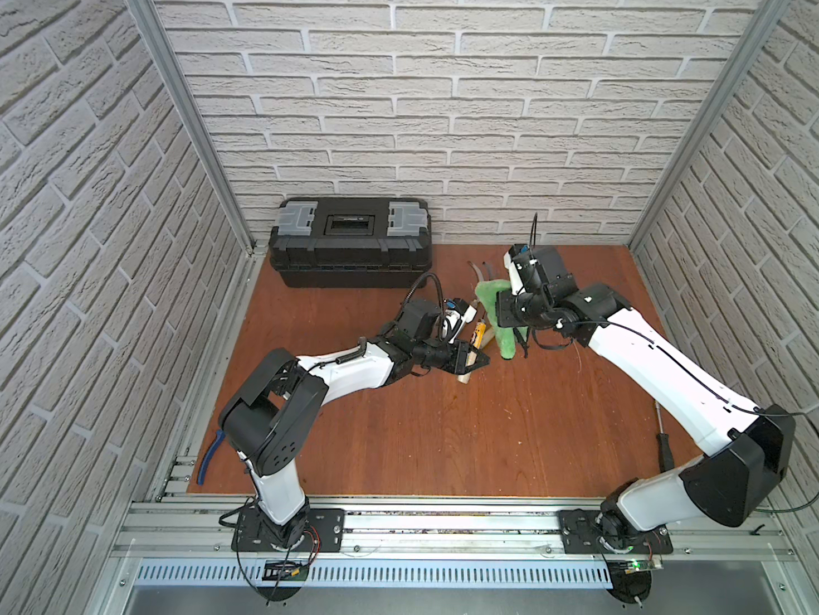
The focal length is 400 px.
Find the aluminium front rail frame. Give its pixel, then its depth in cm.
(386, 542), 74.5 cm
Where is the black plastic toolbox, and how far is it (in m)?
(315, 242), 0.996 m
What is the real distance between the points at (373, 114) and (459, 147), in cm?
22.9
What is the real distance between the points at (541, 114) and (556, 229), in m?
0.387
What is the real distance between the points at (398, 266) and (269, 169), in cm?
43.3
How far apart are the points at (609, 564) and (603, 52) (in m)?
0.999
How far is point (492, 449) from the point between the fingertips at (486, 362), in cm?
18.7
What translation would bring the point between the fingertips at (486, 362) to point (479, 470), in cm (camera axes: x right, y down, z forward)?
-1.7, 22.1, -1.1
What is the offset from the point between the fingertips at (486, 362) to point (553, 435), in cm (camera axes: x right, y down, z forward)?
15.1, 16.5, 3.4
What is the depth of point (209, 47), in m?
0.838
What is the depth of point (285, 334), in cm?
103.0
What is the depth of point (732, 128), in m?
0.883
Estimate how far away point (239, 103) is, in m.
0.934
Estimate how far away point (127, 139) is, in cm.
74.9
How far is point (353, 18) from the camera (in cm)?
79.7
